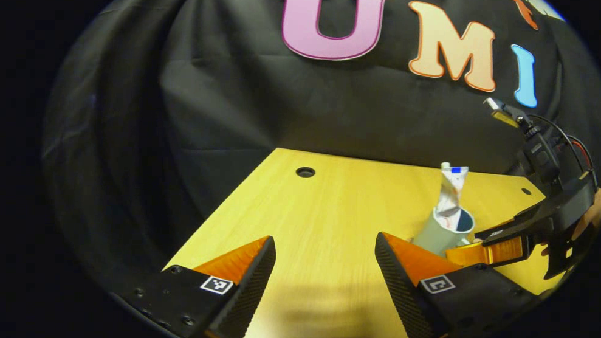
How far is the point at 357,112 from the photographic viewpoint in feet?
1.753

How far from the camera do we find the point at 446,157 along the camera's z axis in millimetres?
554

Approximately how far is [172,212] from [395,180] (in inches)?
35.31

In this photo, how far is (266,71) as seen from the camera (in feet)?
1.644

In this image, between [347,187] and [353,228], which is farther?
[347,187]

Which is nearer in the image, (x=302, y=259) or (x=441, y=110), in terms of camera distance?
(x=302, y=259)

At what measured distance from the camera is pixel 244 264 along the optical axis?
104mm

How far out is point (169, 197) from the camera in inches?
27.47

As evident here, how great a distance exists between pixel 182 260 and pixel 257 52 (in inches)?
23.70

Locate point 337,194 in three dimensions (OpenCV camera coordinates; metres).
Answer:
(0.088, 0.072, 0.461)

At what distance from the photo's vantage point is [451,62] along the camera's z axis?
0.366m

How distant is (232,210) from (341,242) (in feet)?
0.763

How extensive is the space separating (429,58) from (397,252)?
1.935 feet

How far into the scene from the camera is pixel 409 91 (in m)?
0.460

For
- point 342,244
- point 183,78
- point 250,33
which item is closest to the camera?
point 342,244

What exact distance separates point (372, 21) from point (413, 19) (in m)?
0.133

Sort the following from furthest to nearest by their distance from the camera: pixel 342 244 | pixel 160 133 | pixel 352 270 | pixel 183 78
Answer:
pixel 160 133 → pixel 183 78 → pixel 342 244 → pixel 352 270

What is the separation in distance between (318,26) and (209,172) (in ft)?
2.308

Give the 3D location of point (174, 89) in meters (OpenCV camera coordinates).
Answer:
(-0.484, -0.315, 0.556)

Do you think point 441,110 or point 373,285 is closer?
point 373,285

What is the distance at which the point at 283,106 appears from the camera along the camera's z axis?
22.08 inches

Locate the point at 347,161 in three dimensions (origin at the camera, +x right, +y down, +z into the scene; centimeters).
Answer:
(15.1, -2.7, 61.4)

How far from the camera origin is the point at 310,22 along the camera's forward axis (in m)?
0.392
